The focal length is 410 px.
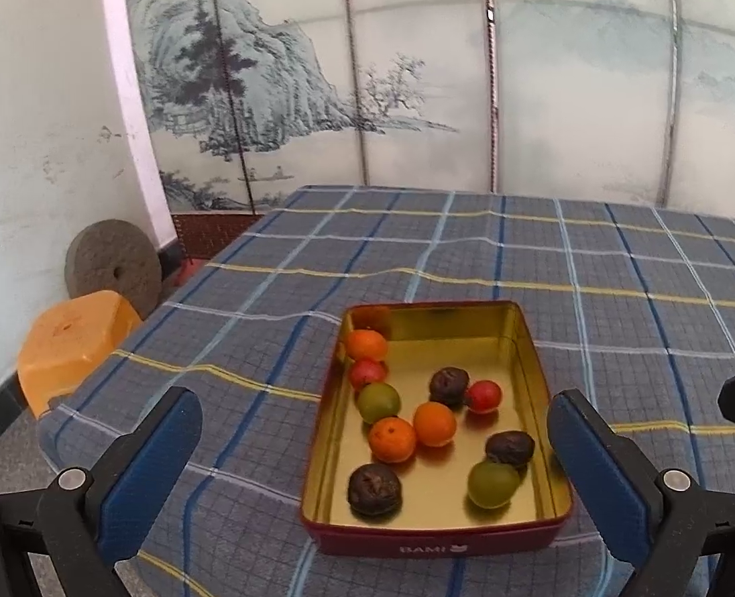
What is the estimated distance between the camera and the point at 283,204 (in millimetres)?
802

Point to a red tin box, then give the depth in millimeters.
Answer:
(438,544), 220 millimeters

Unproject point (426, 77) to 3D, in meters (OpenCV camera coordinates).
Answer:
(0.164, -0.608, 1.015)

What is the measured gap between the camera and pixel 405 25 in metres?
0.961

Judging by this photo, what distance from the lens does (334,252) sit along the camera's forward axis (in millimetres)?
609

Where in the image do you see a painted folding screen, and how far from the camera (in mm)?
(505,51), 836 mm

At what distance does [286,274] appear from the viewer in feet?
1.876

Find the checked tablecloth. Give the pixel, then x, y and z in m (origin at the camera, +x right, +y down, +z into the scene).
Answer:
[606, 286], at (0.308, -0.012, 0.469)

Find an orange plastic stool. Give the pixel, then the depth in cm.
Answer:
[70, 346], 71.3 cm

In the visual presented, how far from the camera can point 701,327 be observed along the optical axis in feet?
1.235

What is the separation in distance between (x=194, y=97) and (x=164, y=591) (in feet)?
5.215

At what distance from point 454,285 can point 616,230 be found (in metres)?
0.332

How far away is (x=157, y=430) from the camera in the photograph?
3.21 inches

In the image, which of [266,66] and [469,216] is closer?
[469,216]

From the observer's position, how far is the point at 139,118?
146.6 centimetres

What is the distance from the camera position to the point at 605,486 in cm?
7.1

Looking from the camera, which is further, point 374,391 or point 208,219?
point 208,219

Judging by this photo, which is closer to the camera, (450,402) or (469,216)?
(450,402)

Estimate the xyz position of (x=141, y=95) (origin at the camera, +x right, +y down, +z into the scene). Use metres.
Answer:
(-0.966, -0.842, 1.405)

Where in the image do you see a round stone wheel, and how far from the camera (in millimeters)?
[113, 269], 1451 millimeters

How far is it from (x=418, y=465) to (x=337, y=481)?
64mm

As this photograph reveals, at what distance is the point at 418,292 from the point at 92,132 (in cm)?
159.9
